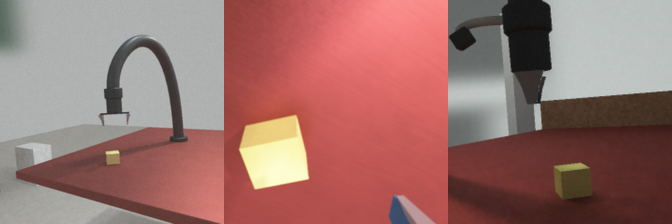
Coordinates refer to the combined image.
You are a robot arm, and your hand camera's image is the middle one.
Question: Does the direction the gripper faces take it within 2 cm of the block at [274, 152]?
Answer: no

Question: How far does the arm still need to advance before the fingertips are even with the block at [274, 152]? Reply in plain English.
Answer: Along where the gripper points, the separation between its tips and the block at [274, 152] is 10 cm.

